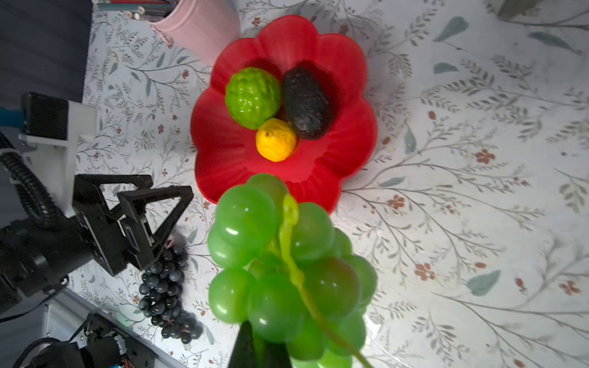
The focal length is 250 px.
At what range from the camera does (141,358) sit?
1.389 ft

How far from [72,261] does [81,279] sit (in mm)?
464

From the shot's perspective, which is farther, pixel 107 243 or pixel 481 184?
pixel 481 184

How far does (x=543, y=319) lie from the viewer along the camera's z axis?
0.26 meters

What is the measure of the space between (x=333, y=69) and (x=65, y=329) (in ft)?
2.55

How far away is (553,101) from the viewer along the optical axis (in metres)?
0.27

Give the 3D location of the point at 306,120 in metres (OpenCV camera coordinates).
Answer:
(0.011, -0.068, 0.293)

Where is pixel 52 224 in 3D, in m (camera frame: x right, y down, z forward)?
(-0.195, 0.030, 0.176)

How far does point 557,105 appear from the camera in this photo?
26.9cm

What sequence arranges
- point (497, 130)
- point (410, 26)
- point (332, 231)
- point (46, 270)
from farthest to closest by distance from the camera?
point (410, 26) > point (497, 130) > point (46, 270) > point (332, 231)

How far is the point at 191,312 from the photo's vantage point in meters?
0.40

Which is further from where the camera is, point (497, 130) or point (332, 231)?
point (497, 130)

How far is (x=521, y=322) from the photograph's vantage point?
0.868 ft

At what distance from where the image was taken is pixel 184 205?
9.87 inches

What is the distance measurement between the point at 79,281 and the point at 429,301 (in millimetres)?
688

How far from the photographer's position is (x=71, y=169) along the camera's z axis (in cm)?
18.6

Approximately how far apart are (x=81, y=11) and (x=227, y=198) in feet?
2.69
